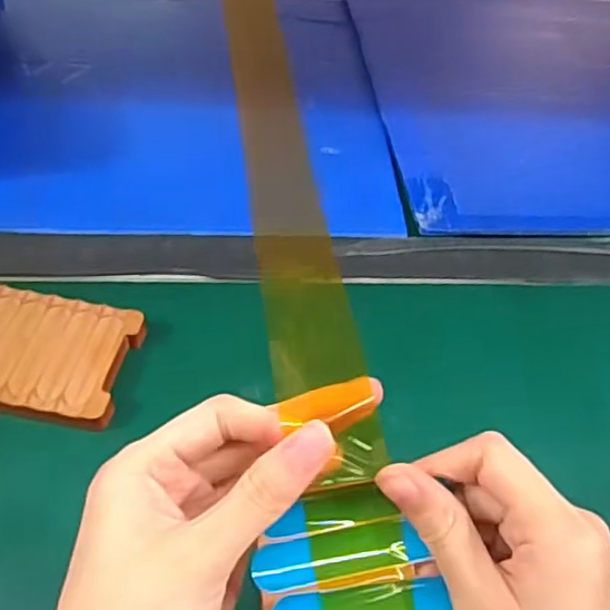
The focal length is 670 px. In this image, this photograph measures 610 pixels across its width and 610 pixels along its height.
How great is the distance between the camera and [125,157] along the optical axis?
516 mm

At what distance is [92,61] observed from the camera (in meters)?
0.594

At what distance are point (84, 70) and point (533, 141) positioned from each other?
39.8 cm

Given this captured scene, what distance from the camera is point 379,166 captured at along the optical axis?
0.535 meters

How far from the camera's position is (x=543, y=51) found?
26.83 inches

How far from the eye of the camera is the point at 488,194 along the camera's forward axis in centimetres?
52.6

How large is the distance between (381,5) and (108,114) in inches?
12.48

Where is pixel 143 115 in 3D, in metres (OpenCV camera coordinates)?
(-0.131, -0.155, 0.548)

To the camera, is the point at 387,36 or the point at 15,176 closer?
the point at 15,176

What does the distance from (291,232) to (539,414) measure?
222 millimetres

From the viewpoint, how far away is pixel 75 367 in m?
0.386

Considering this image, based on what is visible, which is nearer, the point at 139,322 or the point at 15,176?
the point at 139,322

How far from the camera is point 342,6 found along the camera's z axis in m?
0.697

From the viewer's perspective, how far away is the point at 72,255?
1.497 ft

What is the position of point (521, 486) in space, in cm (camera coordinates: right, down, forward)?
(6.5, 5.4, 20.0)

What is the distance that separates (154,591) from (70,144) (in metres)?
0.422

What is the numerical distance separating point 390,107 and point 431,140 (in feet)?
0.180

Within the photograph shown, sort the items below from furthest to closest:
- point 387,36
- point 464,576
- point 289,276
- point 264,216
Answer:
1. point 387,36
2. point 264,216
3. point 289,276
4. point 464,576

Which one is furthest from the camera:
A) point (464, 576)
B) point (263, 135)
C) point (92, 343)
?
point (92, 343)

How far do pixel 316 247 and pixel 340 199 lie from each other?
0.260m

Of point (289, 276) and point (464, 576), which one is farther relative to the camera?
point (289, 276)

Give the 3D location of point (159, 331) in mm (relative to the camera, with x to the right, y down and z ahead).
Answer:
(-89, 15, 418)

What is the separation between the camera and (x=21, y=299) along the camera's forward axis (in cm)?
41.2
